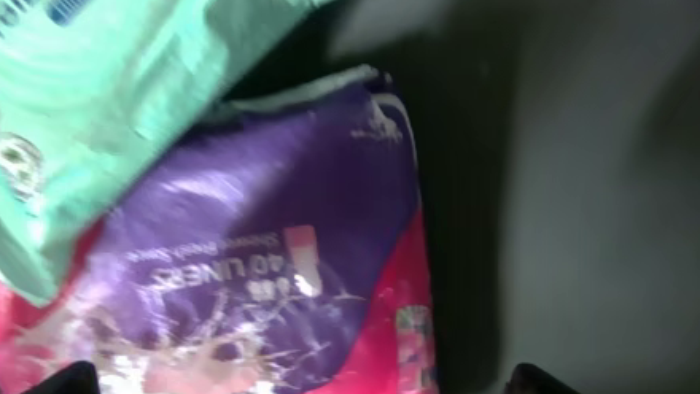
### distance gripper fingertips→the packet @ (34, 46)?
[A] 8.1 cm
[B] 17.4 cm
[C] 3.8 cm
A

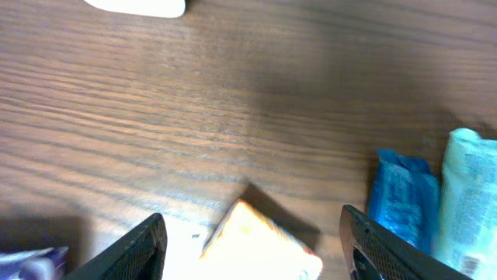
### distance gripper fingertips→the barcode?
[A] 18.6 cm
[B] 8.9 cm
A

